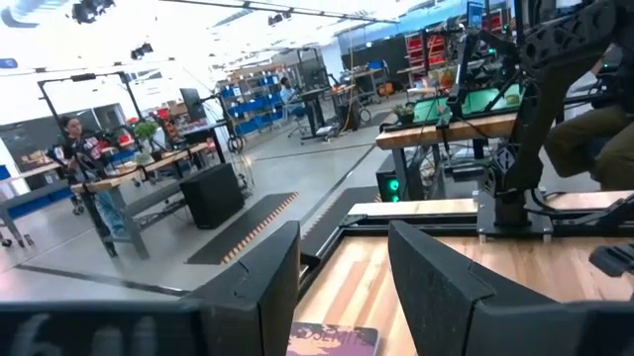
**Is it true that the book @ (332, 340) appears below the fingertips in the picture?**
yes

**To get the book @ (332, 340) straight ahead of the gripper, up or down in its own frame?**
down

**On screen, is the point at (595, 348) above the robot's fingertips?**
no

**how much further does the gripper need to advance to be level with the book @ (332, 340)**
27.9cm

